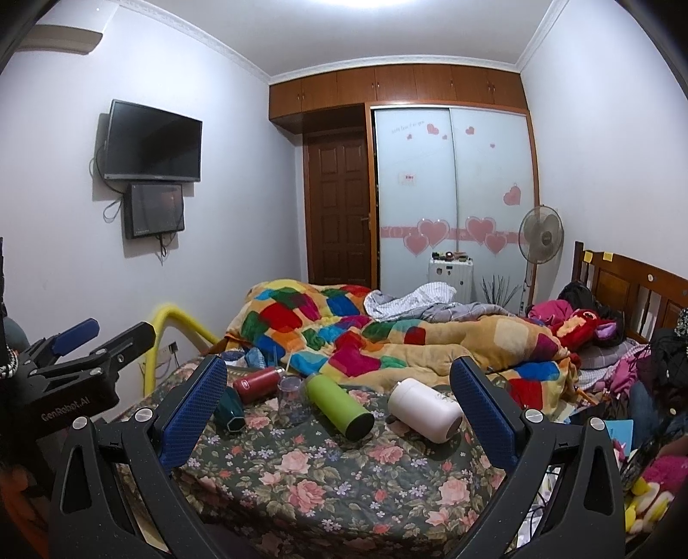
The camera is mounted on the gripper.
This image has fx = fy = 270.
I want to know how far the spot at pixel <142, 195> is from the white bottle at <425, 408>. Answer: 1.51 m
I'm trying to figure out if the white bottle at <425, 408> or the spot at pixel <127, 394> is closer to the camera. Which? Answer: the white bottle at <425, 408>
Identify the one closer to the camera: the spot at pixel <262, 273> or the spot at pixel <142, 195>. Answer: the spot at pixel <142, 195>
what depth is the spot at pixel <455, 83> at Answer: 1.71 m
Estimate depth: the spot at pixel <210, 313>. Answer: 1.77 m
Where along the depth axis is the spot at pixel <334, 204>, counting from the camera? Answer: 3.01 m
what is distance of the spot at pixel <298, 118> to the camera Answer: 2.39 m
